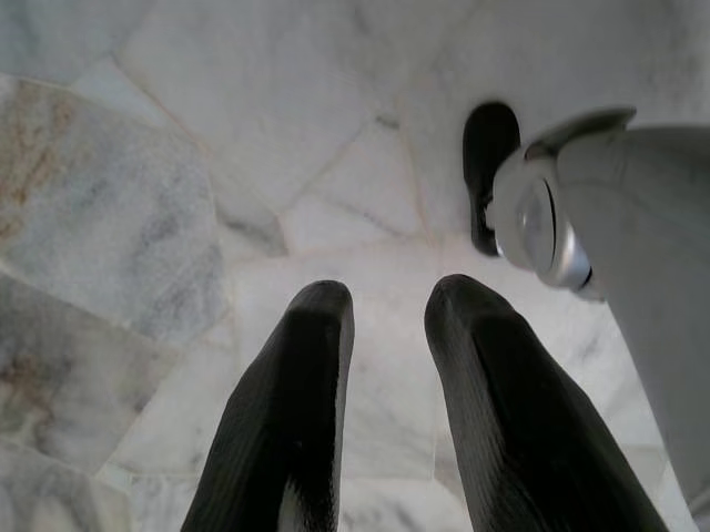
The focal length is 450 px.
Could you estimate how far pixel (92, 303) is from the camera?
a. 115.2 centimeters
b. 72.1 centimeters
b.

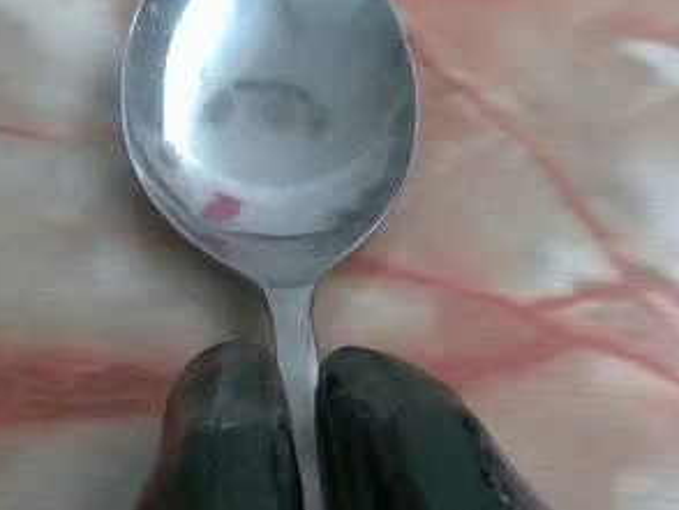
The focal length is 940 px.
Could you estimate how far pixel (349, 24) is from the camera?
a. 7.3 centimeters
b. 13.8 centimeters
b.

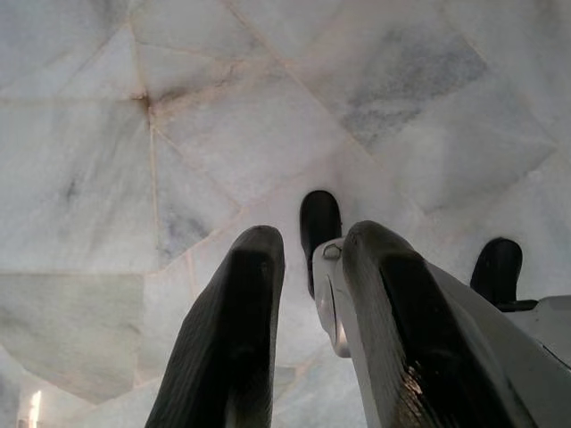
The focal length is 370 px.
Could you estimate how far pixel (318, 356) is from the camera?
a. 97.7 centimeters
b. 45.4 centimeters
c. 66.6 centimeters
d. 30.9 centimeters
c.

